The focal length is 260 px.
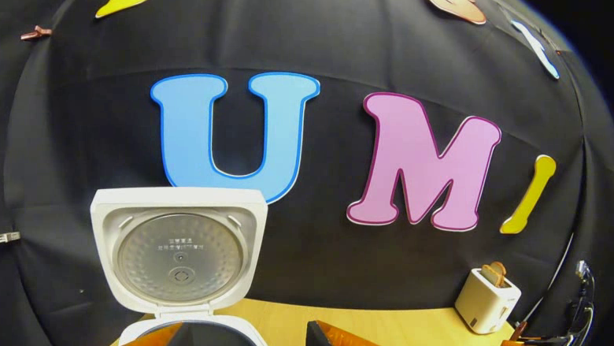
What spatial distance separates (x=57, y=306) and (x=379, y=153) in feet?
3.244

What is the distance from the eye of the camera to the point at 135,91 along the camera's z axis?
1.385 feet

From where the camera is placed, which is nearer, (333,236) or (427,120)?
(427,120)

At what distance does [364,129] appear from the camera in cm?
47.3

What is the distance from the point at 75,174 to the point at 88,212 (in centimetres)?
12.6

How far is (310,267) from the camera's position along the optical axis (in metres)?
0.562

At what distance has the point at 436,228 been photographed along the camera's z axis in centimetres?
53.1

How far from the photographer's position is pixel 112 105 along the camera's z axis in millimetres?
422

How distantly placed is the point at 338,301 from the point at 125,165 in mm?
679

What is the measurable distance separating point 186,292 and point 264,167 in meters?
0.294

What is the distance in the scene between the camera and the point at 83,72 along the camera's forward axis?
39.0 centimetres

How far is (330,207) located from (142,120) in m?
0.444

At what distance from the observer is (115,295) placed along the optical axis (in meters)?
0.253

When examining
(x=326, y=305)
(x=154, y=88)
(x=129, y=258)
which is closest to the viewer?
(x=129, y=258)

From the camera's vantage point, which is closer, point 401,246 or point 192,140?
point 192,140

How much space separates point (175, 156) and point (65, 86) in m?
0.414

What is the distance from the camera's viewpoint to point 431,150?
475 millimetres

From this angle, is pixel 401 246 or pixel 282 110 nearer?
pixel 282 110

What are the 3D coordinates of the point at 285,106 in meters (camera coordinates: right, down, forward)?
(-0.035, -0.141, 0.456)

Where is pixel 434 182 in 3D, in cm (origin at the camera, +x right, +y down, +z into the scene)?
(27.4, 1.1, 49.2)

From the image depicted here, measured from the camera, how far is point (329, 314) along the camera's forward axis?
0.602 metres

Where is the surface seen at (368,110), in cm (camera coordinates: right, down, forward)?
(12.1, -13.6, 46.0)

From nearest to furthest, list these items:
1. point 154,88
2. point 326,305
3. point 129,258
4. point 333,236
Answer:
1. point 129,258
2. point 154,88
3. point 333,236
4. point 326,305
